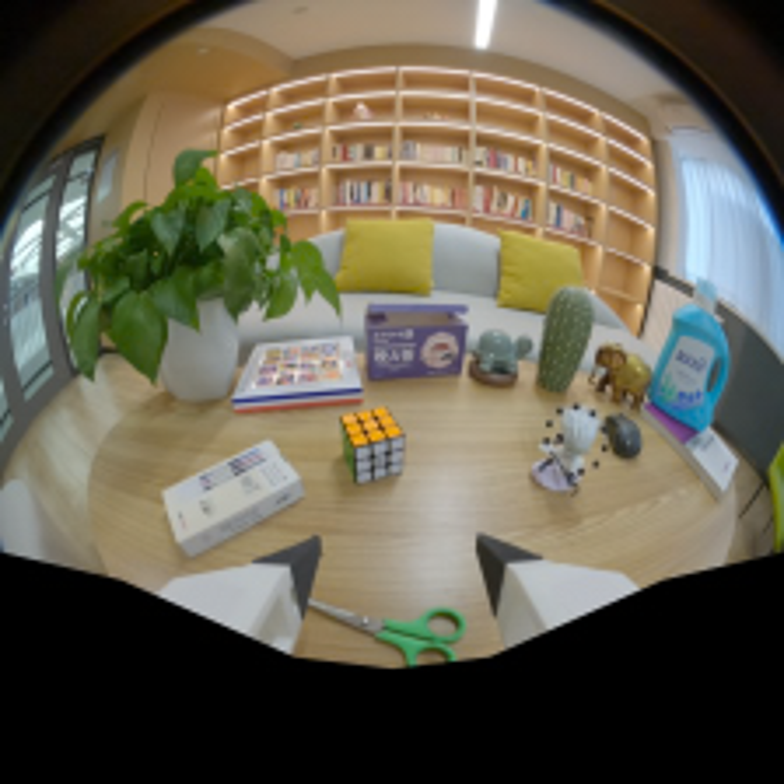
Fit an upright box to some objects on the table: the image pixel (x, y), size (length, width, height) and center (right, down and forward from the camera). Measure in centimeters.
1. white box: [239, 491], [14.2, 7.7, 2.7], [-16.0, 10.8, 25.8] cm
2. rubik's cube: [372, 442], [5.9, 5.0, 5.5], [-2.2, 6.0, 31.5] cm

